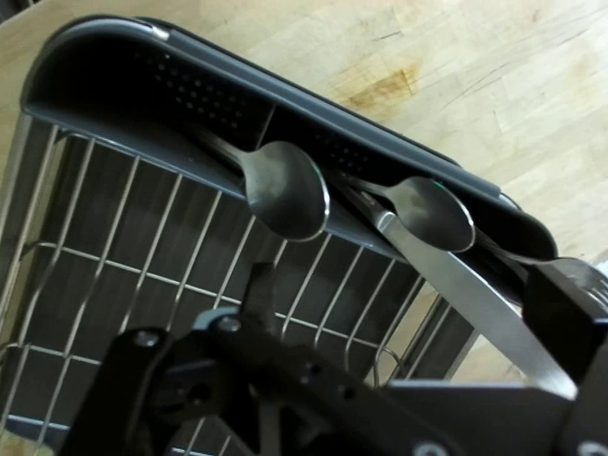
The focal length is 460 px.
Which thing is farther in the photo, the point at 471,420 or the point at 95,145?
the point at 95,145

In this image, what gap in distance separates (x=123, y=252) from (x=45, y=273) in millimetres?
55

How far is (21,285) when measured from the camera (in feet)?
1.14

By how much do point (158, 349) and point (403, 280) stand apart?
1.042 feet

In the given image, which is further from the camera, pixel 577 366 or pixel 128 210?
pixel 128 210

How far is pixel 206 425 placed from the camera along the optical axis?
0.42 metres

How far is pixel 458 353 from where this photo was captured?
34.4 centimetres

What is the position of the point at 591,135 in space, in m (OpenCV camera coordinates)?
(0.264, -0.085, 0.424)

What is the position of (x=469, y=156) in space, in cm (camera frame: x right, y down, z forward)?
(14.8, -6.4, 41.5)

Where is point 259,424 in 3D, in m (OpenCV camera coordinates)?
(-0.009, 0.042, 0.099)

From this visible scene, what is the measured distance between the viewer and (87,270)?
35.1 cm

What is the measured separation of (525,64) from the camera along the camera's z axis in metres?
0.39

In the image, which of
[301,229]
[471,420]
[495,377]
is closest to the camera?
[471,420]

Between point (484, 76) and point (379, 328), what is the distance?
0.767 feet

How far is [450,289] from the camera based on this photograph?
0.23 m

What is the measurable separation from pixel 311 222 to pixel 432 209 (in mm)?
73

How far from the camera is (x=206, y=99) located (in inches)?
12.37

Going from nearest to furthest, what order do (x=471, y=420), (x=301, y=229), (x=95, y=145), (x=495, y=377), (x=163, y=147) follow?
(x=471, y=420)
(x=301, y=229)
(x=163, y=147)
(x=95, y=145)
(x=495, y=377)

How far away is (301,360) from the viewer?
93 millimetres

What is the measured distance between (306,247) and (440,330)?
127 mm

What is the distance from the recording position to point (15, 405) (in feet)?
1.26

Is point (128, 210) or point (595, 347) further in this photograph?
point (128, 210)

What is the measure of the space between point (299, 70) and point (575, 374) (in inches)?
11.83
